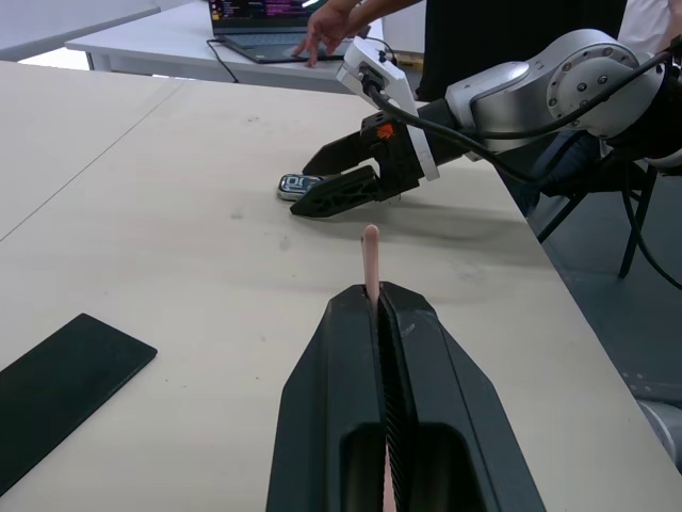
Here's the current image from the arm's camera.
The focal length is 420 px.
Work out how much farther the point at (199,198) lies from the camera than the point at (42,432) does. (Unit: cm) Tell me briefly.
17.4 cm behind.
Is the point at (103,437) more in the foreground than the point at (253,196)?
yep
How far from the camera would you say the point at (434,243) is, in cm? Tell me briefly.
That's 33.2 cm.
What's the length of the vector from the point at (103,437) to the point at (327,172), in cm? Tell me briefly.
Around 25.5 cm, point to point.
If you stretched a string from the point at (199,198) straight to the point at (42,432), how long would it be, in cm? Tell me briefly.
roughly 21.7 cm
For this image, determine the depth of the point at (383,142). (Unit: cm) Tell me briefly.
Its depth is about 31.9 cm.
